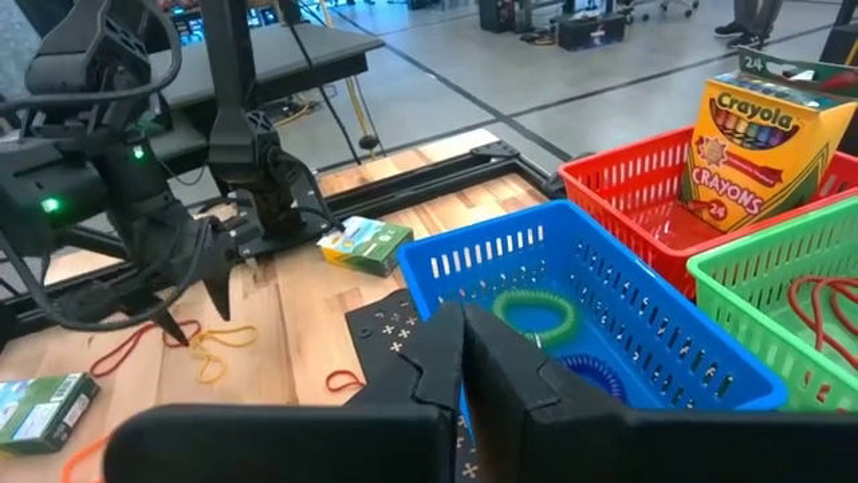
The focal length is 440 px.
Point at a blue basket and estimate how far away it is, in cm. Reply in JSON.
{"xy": [543, 248], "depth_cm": 27.6}
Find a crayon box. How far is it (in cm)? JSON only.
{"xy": [779, 105], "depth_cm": 24.3}
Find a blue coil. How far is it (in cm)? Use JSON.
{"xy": [587, 364], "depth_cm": 22.7}
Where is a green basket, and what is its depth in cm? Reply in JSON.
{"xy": [743, 273], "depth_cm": 22.4}
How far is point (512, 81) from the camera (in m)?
3.59
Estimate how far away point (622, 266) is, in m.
0.22
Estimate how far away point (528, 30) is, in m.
4.63
